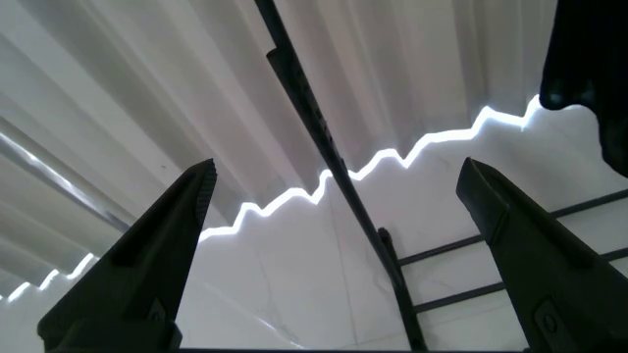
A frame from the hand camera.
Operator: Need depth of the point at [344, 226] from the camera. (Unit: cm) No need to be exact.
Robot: about 109 cm
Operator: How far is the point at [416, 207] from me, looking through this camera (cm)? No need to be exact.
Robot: about 103 cm
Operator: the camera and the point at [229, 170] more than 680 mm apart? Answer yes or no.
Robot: yes
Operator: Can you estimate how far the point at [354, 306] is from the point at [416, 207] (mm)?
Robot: about 370 mm
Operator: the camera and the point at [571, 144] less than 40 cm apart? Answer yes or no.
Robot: no
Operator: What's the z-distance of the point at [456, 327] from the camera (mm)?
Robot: about 756 mm
